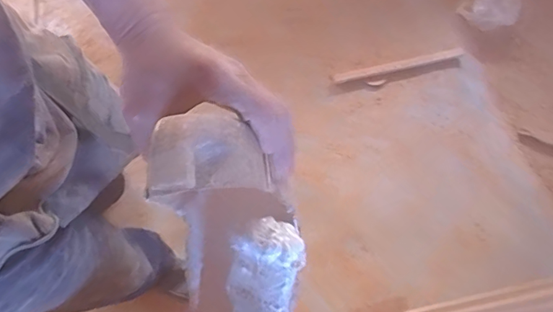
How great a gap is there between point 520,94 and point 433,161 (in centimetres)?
49.5

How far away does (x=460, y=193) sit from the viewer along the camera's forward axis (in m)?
1.338

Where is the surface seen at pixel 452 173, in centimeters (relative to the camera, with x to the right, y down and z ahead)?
(53.5, 4.9, 135.9)

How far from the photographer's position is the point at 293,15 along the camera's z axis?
62.55 inches

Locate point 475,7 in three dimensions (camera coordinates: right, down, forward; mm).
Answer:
(749, -558, 1633)

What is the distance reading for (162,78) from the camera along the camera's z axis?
1.081 ft

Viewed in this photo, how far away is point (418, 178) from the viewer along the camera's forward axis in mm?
1345

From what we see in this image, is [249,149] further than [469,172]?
No

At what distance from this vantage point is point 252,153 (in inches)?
12.15

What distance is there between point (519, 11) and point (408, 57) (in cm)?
54.0

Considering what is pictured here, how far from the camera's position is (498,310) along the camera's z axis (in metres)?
0.574

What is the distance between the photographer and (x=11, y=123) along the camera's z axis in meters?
0.353

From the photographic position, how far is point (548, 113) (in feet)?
5.087

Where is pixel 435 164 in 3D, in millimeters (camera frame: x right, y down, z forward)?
(483, 21, 1364)

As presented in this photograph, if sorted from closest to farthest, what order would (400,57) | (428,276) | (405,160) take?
(428,276) → (405,160) → (400,57)

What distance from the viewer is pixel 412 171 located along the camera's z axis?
135.3cm

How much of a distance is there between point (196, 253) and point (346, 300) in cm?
87.4

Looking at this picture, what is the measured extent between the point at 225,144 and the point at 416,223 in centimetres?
110.7

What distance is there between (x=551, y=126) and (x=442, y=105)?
0.416m

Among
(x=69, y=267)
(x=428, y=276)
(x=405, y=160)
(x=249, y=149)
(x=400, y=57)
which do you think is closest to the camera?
(x=249, y=149)

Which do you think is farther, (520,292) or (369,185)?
(369,185)

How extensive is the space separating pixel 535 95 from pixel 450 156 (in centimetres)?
48.2
